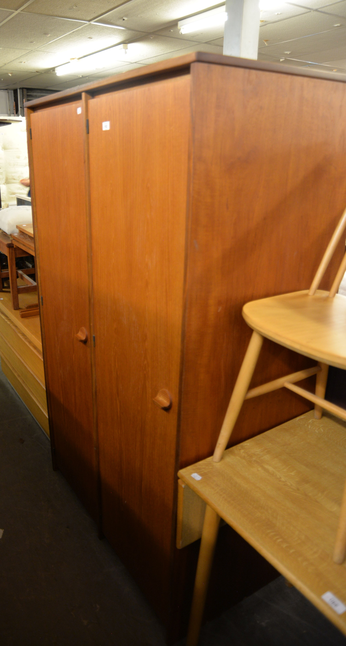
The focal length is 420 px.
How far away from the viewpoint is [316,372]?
127 centimetres

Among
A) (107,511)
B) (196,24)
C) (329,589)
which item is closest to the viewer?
(329,589)

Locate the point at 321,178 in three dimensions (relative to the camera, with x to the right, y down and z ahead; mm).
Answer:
(399, -388, 1140)

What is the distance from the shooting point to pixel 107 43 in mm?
6859

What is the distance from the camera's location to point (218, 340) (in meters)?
1.10

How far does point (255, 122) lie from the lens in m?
0.96

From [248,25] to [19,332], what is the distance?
2662 mm

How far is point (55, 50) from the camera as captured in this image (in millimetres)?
7414

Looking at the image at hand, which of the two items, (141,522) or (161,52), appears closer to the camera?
(141,522)

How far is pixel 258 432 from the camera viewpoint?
1.33 meters

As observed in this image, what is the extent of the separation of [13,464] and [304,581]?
1.82 meters

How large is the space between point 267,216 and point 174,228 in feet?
0.82

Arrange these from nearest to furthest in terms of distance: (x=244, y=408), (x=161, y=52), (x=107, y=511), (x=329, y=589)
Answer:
(x=329, y=589)
(x=244, y=408)
(x=107, y=511)
(x=161, y=52)

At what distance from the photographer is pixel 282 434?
1296mm

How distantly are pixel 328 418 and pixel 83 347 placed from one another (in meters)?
0.91

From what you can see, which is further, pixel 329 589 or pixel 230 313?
pixel 230 313

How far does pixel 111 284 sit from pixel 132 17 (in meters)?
5.60

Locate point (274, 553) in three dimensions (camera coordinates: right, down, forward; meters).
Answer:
(0.21, 0.47, 0.87)

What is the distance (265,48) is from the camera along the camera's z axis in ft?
22.2

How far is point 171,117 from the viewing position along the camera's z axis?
0.95 meters

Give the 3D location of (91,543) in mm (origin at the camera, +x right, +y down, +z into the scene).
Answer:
(-344, 929, 1788)

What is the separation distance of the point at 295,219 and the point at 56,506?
5.44ft

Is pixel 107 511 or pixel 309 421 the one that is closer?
pixel 309 421
